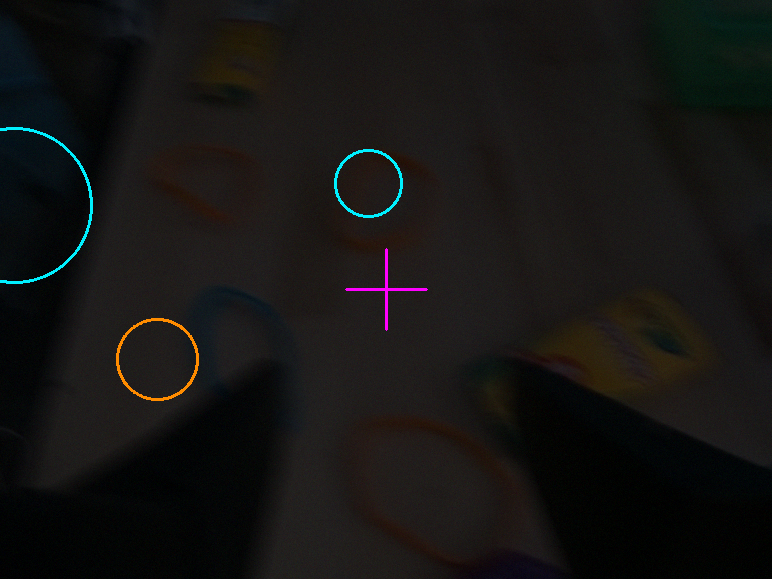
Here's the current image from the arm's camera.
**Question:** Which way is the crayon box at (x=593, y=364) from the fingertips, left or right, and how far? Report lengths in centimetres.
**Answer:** 8.7 centimetres right

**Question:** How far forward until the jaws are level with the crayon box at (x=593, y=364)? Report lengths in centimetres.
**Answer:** around 9.2 centimetres

